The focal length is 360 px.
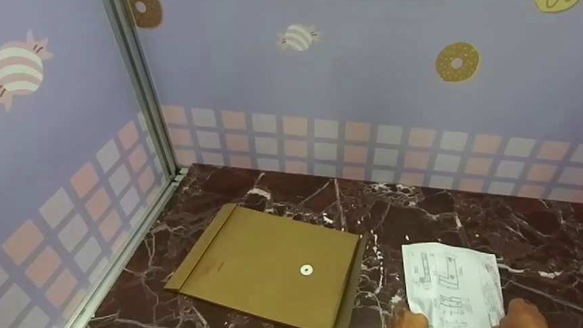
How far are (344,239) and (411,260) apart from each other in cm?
15.2

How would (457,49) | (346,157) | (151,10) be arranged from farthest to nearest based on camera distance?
(346,157) > (151,10) > (457,49)

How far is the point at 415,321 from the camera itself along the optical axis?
0.55 m

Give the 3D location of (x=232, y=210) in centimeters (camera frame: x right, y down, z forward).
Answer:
(-14.1, 11.2, 88.5)

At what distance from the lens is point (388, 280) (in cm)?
71.6

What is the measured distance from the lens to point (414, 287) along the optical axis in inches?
27.04

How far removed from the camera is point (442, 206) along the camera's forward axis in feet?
2.82

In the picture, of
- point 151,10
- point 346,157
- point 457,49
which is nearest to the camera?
point 457,49

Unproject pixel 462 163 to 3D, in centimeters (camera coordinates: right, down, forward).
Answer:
(43.0, -0.1, 85.6)

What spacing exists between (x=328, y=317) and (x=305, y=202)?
314mm

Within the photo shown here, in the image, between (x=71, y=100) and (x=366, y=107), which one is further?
(x=366, y=107)

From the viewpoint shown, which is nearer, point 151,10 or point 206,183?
point 151,10

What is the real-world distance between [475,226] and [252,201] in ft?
1.79

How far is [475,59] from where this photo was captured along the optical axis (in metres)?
0.70

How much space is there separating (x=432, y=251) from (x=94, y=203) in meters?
0.72

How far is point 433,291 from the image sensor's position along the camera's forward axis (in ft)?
2.20

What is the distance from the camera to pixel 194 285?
729mm

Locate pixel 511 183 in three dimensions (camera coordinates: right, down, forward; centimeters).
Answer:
(57.0, 5.0, 86.4)

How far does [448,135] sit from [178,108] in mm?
670

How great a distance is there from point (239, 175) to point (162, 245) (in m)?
0.27

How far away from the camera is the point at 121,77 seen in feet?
2.69

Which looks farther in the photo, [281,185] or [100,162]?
[281,185]

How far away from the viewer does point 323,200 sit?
0.90 m
